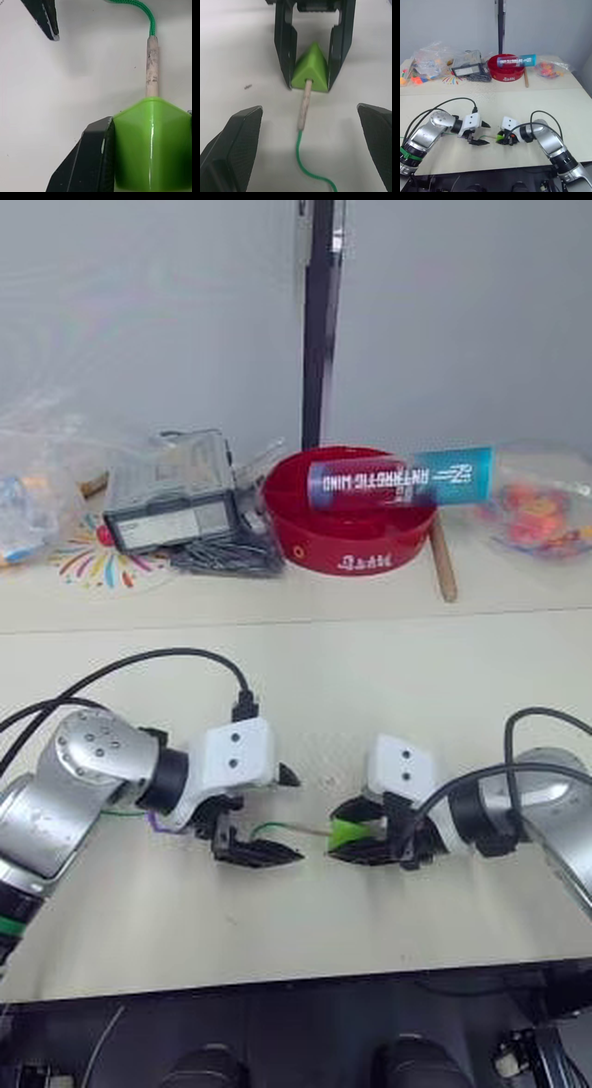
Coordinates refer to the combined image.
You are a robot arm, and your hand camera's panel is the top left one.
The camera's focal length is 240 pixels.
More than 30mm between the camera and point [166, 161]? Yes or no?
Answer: yes
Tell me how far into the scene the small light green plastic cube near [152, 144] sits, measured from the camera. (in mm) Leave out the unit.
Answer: 79
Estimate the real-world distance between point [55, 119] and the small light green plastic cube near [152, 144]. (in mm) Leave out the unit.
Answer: 48
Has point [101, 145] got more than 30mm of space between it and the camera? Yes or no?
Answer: yes
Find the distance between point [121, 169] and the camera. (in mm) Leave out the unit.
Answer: 85
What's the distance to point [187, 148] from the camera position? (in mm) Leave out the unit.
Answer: 84
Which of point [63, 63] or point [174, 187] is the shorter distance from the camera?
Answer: point [174, 187]
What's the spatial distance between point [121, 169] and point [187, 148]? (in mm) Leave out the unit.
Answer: 25
